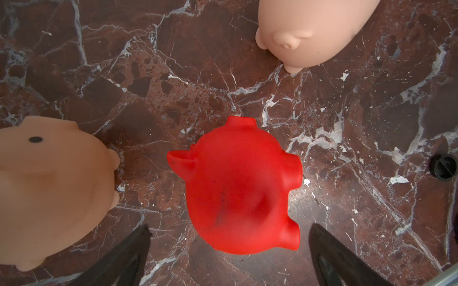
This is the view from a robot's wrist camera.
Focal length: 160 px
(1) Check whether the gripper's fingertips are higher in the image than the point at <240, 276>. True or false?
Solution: True.
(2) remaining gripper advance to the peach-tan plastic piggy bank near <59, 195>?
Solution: Still 3.5 cm.
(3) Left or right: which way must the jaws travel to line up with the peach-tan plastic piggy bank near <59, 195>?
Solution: Left, I think.
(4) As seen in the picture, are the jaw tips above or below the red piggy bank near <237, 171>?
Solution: The jaw tips appear below the red piggy bank near <237, 171> in the picture.
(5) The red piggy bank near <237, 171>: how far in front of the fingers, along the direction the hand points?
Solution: It's 3.3 cm.
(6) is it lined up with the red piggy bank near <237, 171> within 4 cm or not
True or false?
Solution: True
